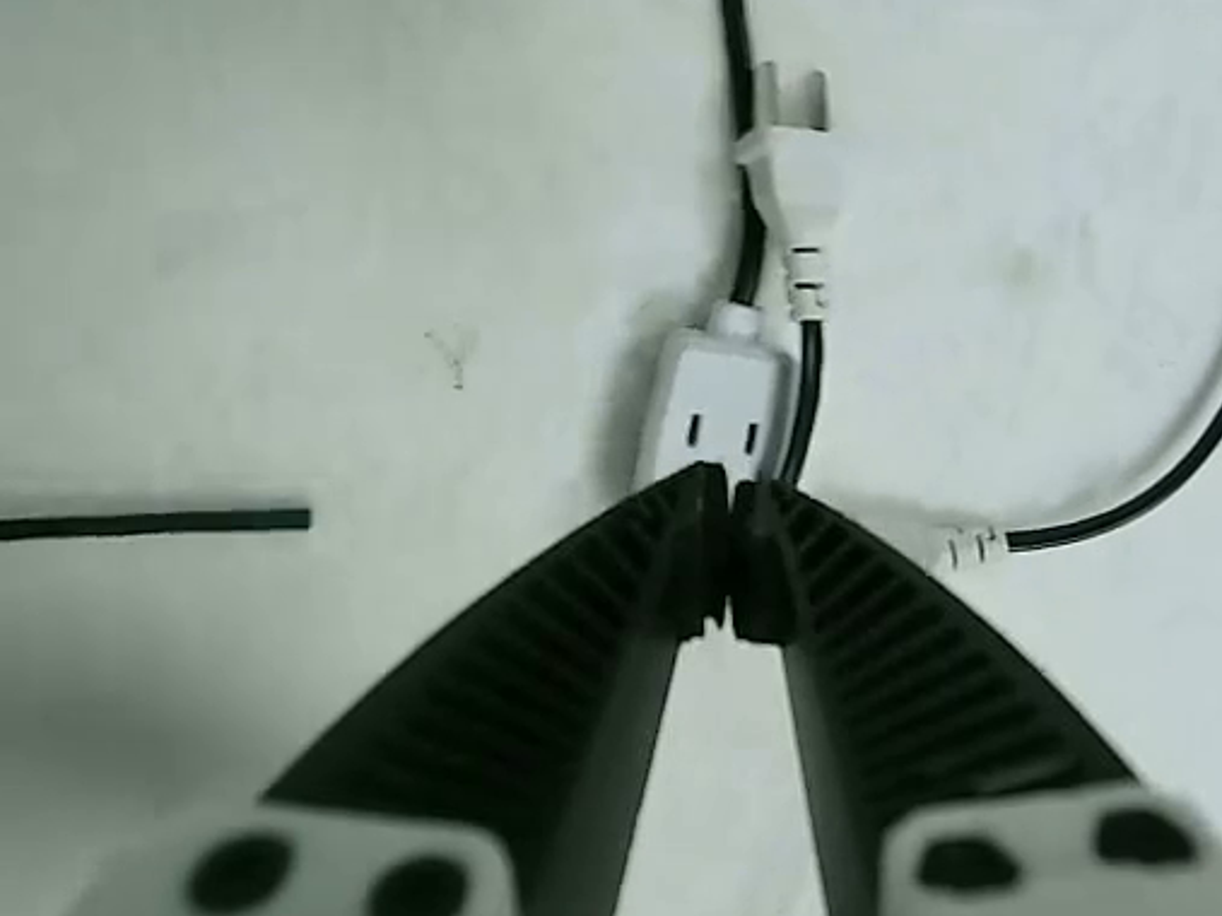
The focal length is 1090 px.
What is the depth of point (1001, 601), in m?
0.27
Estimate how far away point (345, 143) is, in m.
0.23
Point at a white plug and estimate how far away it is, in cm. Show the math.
Pixel: (719, 389)
Endpoints: (653, 390), (781, 414)
Apparent size = √((781 - 653)² + (414 - 390)²) = 130 px
Actual size ≈ 2.8 cm
Depth = focal length × actual size / apparent size = 1090 × 2.8 / 130 = 23.5 cm
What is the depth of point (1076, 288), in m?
0.26
